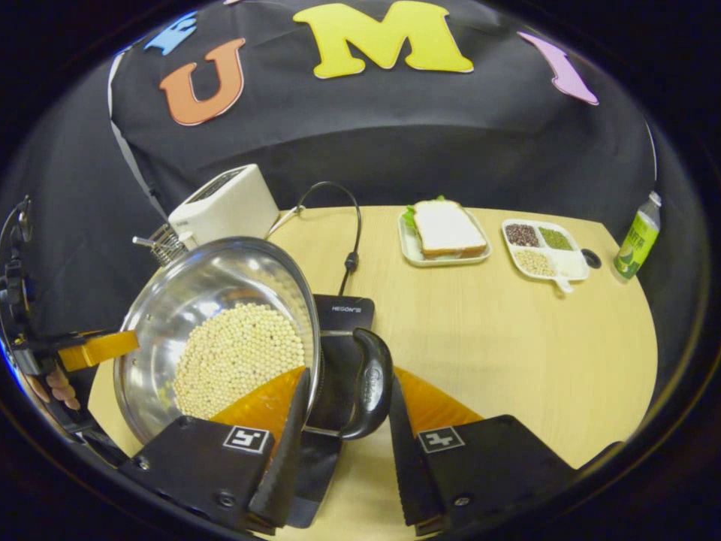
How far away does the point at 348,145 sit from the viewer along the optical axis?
497 millimetres

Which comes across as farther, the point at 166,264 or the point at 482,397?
the point at 166,264

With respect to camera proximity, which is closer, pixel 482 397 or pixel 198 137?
pixel 482 397

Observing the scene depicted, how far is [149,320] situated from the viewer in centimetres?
20.0

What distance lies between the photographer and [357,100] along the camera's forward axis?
1.345ft

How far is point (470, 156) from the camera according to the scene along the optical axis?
1.555 ft

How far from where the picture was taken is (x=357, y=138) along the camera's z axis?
1.586 feet

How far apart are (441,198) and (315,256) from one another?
28.3 centimetres

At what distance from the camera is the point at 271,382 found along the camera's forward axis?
0.378ft

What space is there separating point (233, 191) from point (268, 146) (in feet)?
0.763

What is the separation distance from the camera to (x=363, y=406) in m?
0.107

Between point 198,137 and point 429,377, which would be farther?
point 198,137

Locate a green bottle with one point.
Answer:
(639, 237)

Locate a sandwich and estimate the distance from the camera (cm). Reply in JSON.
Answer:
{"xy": [447, 227], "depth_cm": 37.7}

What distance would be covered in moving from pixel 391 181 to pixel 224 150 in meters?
0.461

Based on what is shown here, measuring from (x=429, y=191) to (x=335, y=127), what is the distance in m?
0.290

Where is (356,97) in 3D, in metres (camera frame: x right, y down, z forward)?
(0.001, -0.435, 0.404)

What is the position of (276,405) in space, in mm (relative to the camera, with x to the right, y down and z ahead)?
(-38, 72, 92)

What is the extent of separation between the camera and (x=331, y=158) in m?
0.527
